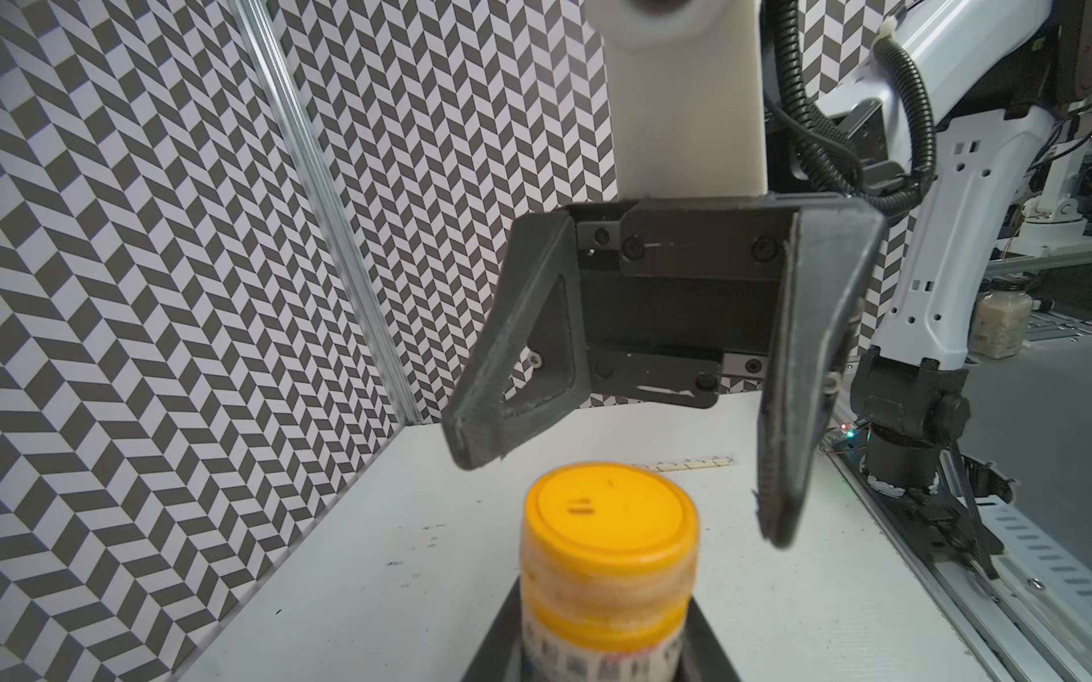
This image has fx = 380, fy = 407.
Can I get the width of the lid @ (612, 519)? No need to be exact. 3 centimeters
